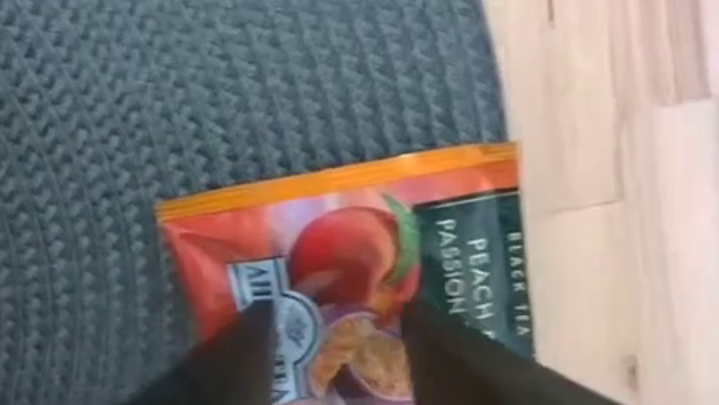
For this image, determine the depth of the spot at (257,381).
Approximately 3.0 inches

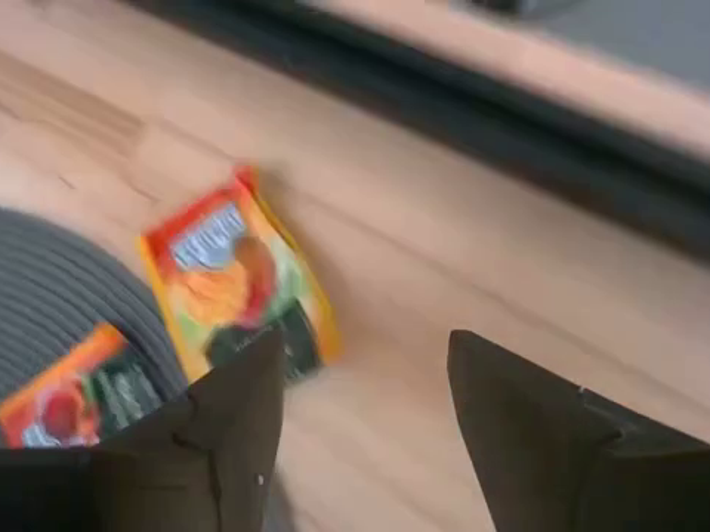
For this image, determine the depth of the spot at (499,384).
Approximately 3.3 inches

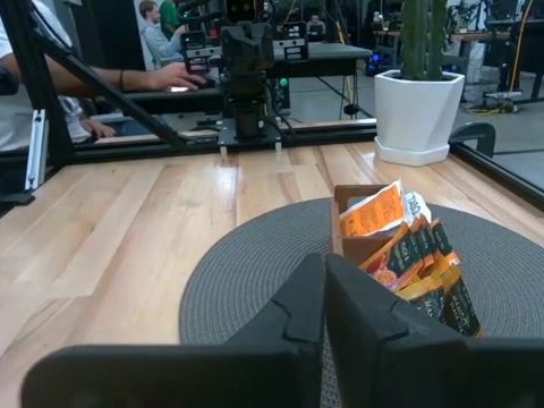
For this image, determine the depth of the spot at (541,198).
Approximately 17.6 inches

